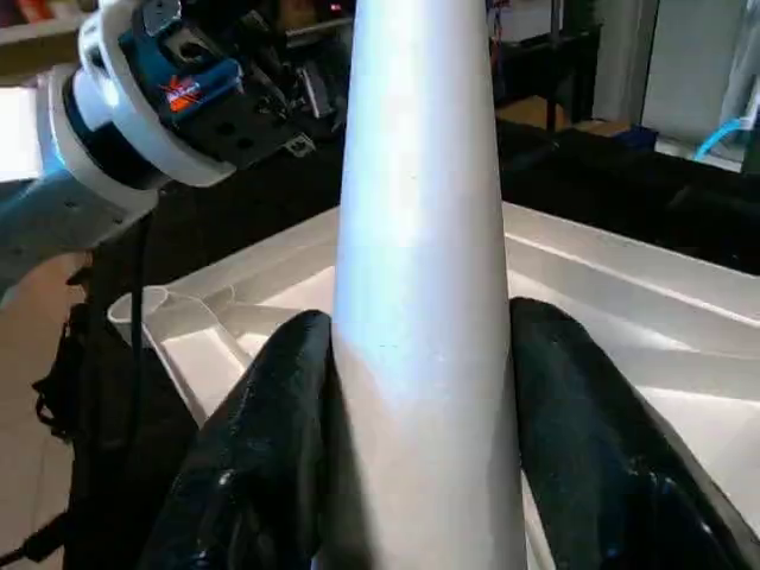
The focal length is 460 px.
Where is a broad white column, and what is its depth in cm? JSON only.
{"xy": [425, 493], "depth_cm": 8.1}
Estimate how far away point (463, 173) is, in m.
0.096
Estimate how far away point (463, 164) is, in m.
0.097
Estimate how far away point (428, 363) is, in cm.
8.5
